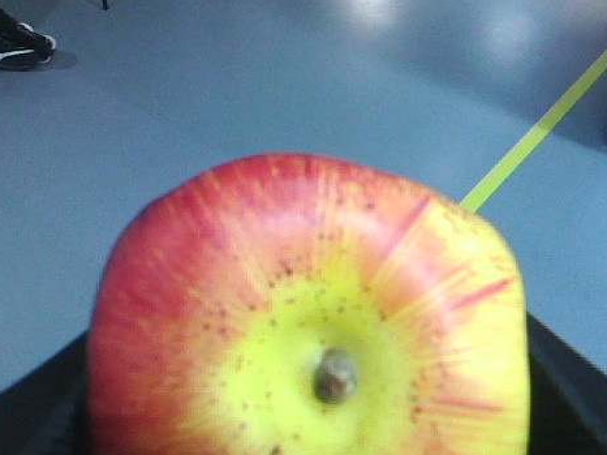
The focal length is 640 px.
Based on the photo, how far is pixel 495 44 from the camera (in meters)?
2.51

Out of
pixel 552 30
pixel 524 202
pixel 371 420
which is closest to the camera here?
pixel 371 420

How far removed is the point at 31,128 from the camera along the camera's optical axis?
85.79 inches

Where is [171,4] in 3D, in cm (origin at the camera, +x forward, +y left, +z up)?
(279.1, 57.8, 97.6)

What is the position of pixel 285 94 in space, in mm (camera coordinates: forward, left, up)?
(2293, 64, 478)

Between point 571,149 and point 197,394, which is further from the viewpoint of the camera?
point 571,149

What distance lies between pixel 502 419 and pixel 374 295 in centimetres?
2.4

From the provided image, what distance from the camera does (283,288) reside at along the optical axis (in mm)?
90

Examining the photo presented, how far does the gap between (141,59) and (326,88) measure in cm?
74.0

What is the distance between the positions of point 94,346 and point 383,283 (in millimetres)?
41

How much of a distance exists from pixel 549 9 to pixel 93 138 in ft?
6.43

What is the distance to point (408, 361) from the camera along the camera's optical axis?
0.09 m

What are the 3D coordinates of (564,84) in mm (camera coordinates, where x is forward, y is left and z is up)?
(2312, -957, 525)

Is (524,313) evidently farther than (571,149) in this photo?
No

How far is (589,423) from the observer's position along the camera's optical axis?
3.19 inches

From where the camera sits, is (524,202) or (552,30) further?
(552,30)

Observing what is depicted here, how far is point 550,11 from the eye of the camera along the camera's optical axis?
270.9 cm

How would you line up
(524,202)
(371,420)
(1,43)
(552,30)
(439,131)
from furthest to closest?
(552,30), (1,43), (439,131), (524,202), (371,420)

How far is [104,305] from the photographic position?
0.09 meters

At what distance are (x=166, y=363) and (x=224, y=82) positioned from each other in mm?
2348

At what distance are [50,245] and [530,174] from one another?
1417 mm

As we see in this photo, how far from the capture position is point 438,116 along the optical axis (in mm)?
2183

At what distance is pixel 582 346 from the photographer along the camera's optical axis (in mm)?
1505
